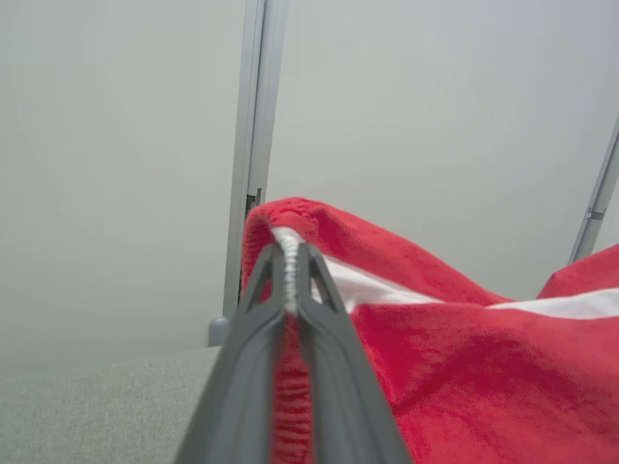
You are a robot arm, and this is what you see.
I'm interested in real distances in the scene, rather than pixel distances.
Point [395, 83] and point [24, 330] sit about 0.785m from each other.
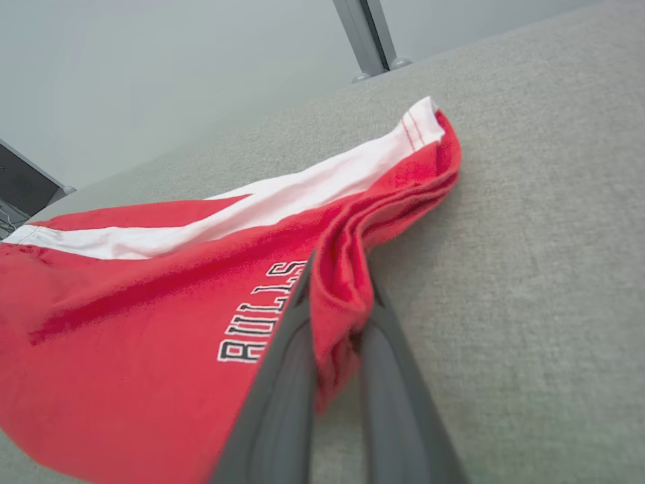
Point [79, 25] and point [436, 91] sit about 0.703m from each other.
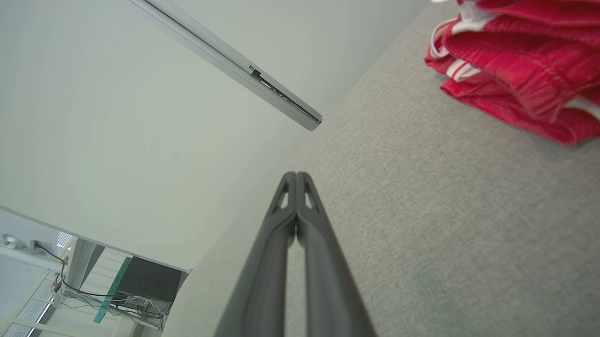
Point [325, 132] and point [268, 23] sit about 0.375m from each other.
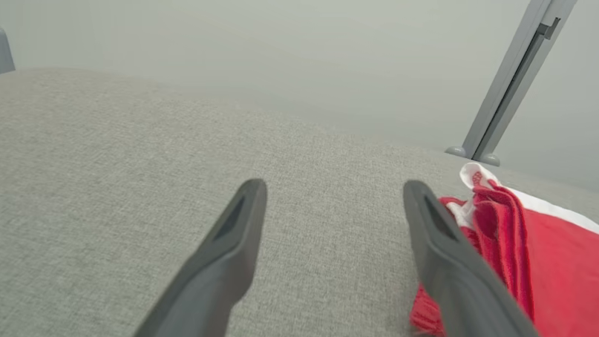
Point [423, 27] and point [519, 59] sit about 0.176m from each other.
